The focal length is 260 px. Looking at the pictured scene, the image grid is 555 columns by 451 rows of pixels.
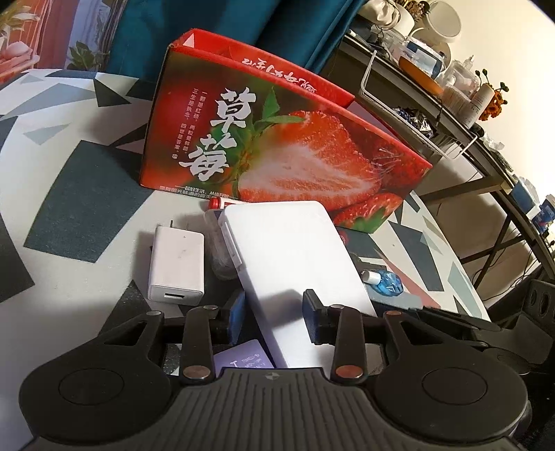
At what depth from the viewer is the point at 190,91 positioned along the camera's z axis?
0.516ft

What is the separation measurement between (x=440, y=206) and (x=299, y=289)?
1310 millimetres

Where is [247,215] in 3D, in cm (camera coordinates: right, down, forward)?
(-1.7, -1.2, 17.4)

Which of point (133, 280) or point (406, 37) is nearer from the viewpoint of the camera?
point (133, 280)

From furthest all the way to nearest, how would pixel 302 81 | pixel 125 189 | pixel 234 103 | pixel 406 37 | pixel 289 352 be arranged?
pixel 406 37, pixel 302 81, pixel 125 189, pixel 234 103, pixel 289 352

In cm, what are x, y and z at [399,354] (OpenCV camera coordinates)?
(3.7, 3.6, 6.4)

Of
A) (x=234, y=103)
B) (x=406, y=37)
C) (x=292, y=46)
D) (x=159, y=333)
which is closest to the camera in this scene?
(x=159, y=333)

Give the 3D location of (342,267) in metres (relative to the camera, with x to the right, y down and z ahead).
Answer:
(0.054, 0.027, 0.195)

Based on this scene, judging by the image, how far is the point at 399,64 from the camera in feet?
1.608

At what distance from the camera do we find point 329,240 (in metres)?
0.203

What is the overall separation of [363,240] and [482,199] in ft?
4.090

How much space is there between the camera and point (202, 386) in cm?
5.4

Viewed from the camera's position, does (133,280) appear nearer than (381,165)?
Yes

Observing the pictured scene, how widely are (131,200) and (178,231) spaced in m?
0.066

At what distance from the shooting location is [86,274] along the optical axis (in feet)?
0.447

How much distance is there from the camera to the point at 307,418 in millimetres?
44

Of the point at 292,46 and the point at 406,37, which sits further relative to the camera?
the point at 406,37

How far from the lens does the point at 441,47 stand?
660 millimetres

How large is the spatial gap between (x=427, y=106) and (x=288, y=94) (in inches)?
22.58

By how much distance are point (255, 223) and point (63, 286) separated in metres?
0.138

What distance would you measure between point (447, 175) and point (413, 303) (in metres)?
1.098

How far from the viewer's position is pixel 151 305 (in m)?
0.148

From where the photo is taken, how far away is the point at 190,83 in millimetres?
153
